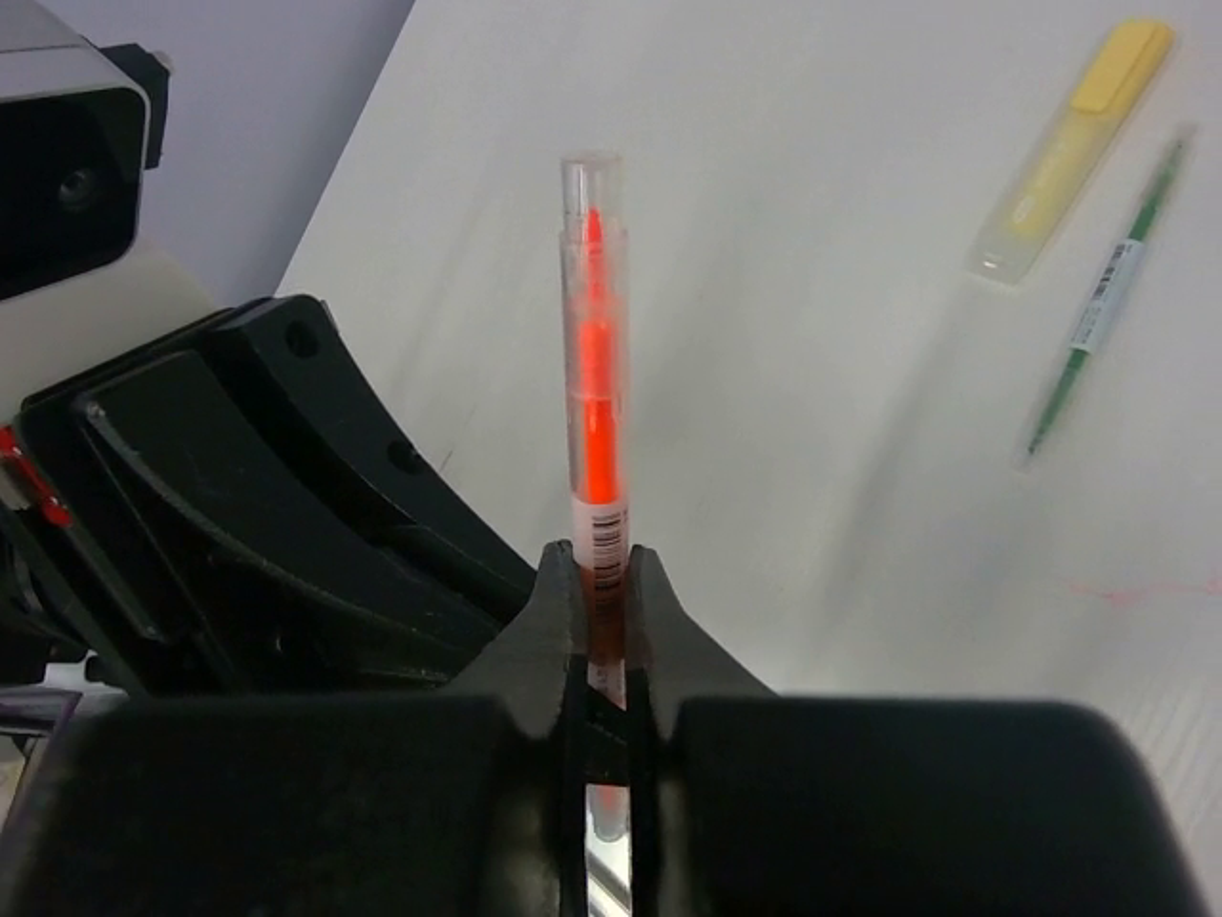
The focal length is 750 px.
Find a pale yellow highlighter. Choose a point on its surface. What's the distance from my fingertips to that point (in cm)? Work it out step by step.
Where the fingertips would meet: at (609, 564), depth ≈ 14.9 cm
Pale yellow highlighter: at (1024, 220), depth ≈ 31.5 cm
Forward = object depth - fingertip depth = 31.5 - 14.9 = 16.6 cm
Right of the fingertips ≈ 17.5 cm
Down from the fingertips ≈ -12.4 cm
Total distance = sqrt(forward^2 + right^2 + down^2) = sqrt(16.6^2 + 17.5^2 + (-12.4)^2) = 27.1 cm
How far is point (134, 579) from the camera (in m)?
0.14
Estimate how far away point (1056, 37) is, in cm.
33.5
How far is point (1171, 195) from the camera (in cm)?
29.6
